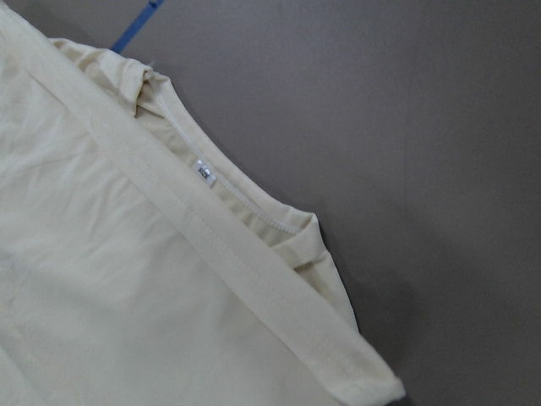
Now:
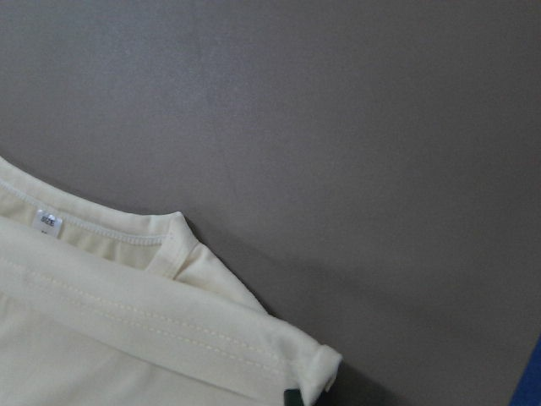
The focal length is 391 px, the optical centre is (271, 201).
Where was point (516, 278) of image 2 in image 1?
out of view
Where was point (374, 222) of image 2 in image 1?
[528, 283]
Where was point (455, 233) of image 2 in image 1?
out of view
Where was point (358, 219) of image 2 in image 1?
[514, 275]
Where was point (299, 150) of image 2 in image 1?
[481, 195]
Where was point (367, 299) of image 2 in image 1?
[496, 343]
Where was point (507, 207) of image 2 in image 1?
out of view
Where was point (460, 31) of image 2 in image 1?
out of view
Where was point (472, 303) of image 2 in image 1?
out of view
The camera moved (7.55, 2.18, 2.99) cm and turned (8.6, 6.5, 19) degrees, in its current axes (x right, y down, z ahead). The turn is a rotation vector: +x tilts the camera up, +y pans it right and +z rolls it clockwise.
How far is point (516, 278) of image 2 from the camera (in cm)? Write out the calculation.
Same point in image 1: out of view, so can't triangulate
Depth ~ 16.8 cm
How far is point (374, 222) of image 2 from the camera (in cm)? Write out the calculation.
Same point in image 1: (528, 283)
Lens distortion: small
Corrected for the turn = (528, 283) rotated by (-8.6, -6.5, -19) degrees = (496, 259)
Disparity in x = 496 - 374 = 122 px
Pixels from centre = 496 - 271 = 225 px
Depth = (focal length * move right - pixels from centre * move ahead) / disparity = (391 * 7.55 - 225 * 2.99) / 122 = (2952.05 - 672.75) / 122 = 2279.3 / 122 = 18.7 cm
